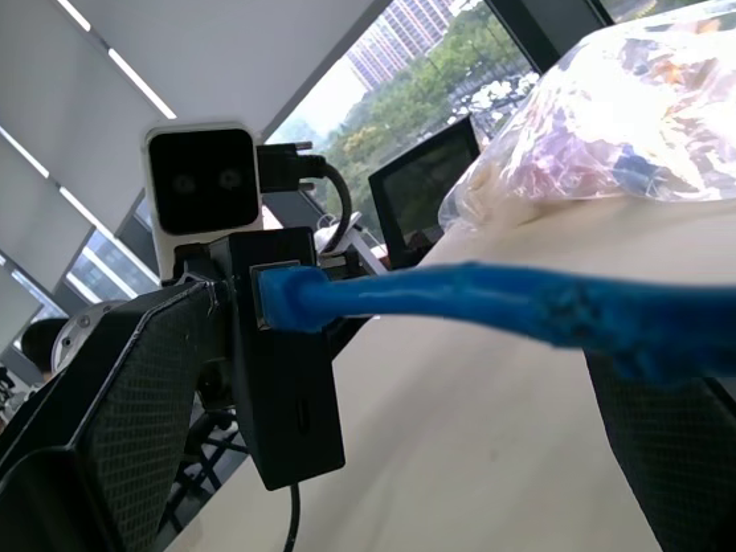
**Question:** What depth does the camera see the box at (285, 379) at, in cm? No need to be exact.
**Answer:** 13

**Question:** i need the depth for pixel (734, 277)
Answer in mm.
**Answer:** 281

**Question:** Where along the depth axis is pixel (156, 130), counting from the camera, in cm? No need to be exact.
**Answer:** 19

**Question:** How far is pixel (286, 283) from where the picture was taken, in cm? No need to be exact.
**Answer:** 10

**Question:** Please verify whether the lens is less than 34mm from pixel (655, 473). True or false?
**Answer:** false

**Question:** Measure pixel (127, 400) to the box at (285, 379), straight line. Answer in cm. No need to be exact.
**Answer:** 6

